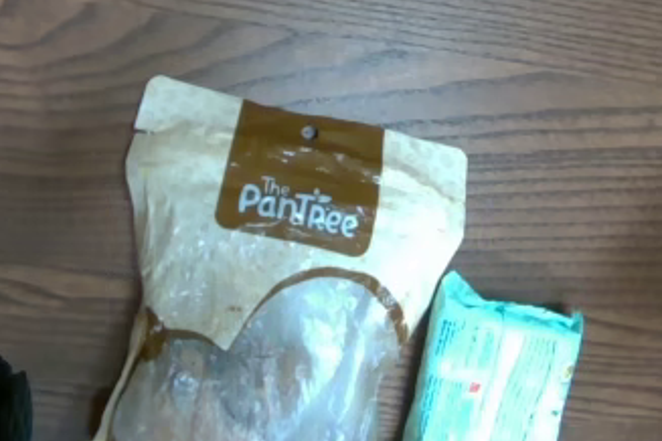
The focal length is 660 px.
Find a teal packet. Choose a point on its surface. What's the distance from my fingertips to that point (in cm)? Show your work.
Where the fingertips would meet: pixel (331, 394), depth ≈ 9.5 cm
Teal packet: pixel (501, 359), depth ≈ 30.4 cm
Ahead = object depth - fingertip depth = 30.4 - 9.5 = 20.9 cm
Right of the fingertips ≈ 7.7 cm
Down from the fingertips ≈ 5.8 cm
Straight-line distance = √(ahead² + right² + down²) = √(20.9² + 7.7² + 5.8²) = 23.0 cm
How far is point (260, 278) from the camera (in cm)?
28.0
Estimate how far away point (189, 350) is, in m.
0.271
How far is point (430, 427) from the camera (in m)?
0.302
